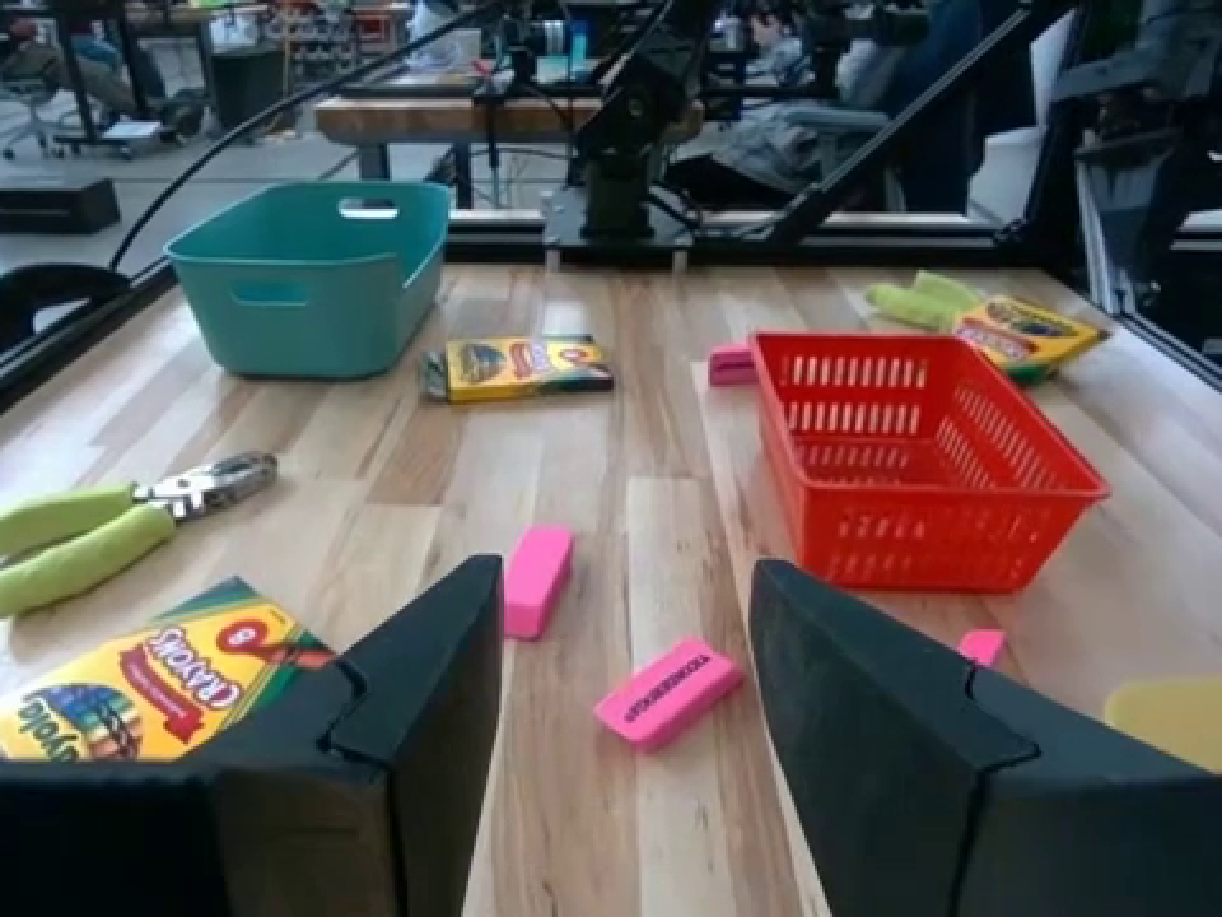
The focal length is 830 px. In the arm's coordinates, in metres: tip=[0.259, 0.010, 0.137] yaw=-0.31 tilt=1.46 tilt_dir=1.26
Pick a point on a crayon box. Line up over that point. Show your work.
Crayon box: pixel (146, 683)
Spot straight below the gripper: below the picture
Gap right in the picture ≈ -0.154 m
Gap up in the picture ≈ 0.132 m
Picture right, in the arm's axes = (cos(yaw), sin(yaw)) = (cos(-0.31), sin(-0.31)) = (0.952, -0.305)
Picture up, in the arm's axes = (-sin(yaw), cos(yaw)) = (0.305, 0.952)
Move = gap right · picture right + gap up · picture up = -0.154 · (0.952, -0.305) + 0.132 · (0.305, 0.952) = (-0.106, 0.173) m
Goal = tip + move = (0.259, 0.010) + (-0.106, 0.173) = (0.153, 0.183) m
Length of the move = √((-0.106)² + 0.173²) = 0.203 m
Lined up before moving (within 0.02 m)? 0.203 ≥ 0.02, so no
